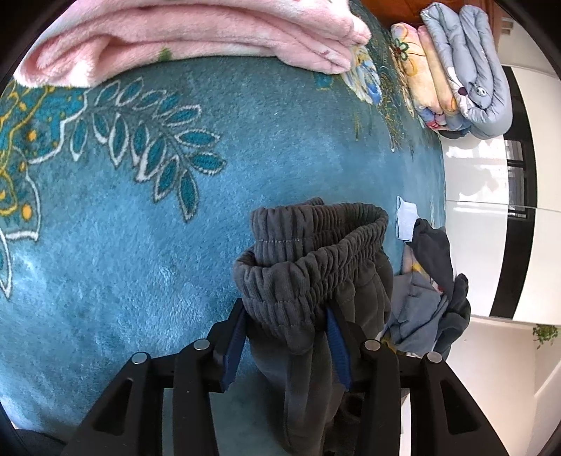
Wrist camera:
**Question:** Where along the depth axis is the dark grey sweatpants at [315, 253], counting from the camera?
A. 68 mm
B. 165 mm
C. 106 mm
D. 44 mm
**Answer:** C

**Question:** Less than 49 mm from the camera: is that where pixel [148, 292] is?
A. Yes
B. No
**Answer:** B

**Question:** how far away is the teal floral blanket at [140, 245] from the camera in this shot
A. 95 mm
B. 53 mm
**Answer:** A

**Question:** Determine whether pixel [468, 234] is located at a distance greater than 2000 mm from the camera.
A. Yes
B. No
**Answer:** B

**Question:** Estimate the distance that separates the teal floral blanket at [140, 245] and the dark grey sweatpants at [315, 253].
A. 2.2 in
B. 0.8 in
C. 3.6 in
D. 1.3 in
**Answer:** C

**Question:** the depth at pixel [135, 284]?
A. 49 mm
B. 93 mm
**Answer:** B

